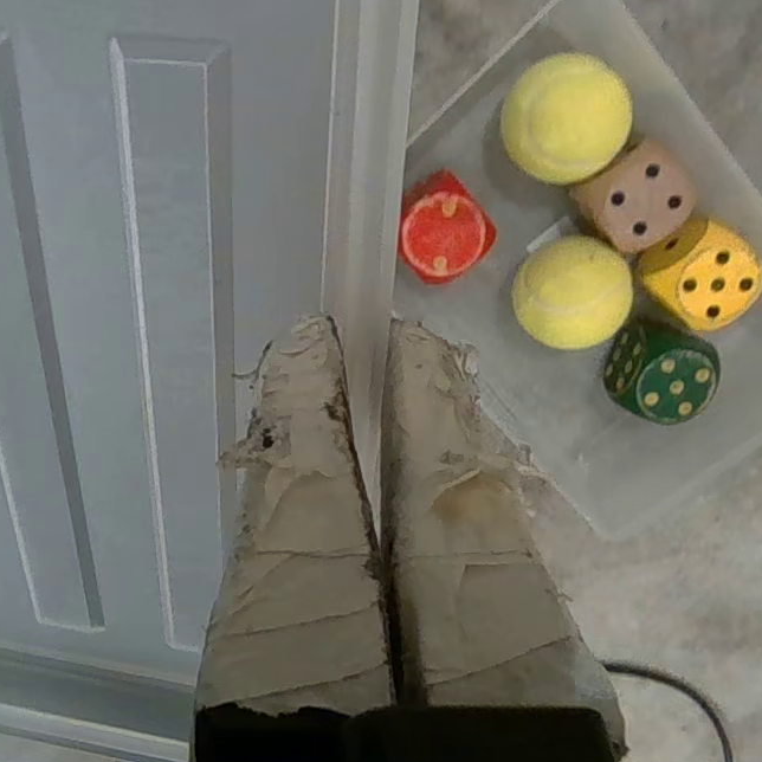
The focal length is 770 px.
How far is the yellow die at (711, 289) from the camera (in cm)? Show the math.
Real size ~ 5.9 cm
Edges: (675, 234), (733, 321)
Size in the image = sqrt((733 - 675)**2 + (321 - 234)**2) = 105 px
Depth = focal length * real size / size in the image = 770 * 5.9 / 105 = 43.3 cm
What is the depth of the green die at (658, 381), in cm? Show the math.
Real size ~ 5.6 cm
Edges: (642, 418), (681, 329)
Size in the image = sqrt((681 - 642)**2 + (418 - 329)**2) = 97 px
Depth = focal length * real size / size in the image = 770 * 5.6 / 97 = 44.5 cm
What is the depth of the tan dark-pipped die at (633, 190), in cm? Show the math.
Real size ~ 5.0 cm
Edges: (614, 162), (664, 237)
Size in the image = sqrt((664 - 614)**2 + (237 - 162)**2) = 90 px
Depth = focal length * real size / size in the image = 770 * 5.0 / 90 = 42.8 cm
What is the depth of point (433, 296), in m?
0.474
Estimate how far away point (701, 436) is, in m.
0.459
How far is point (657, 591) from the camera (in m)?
0.562
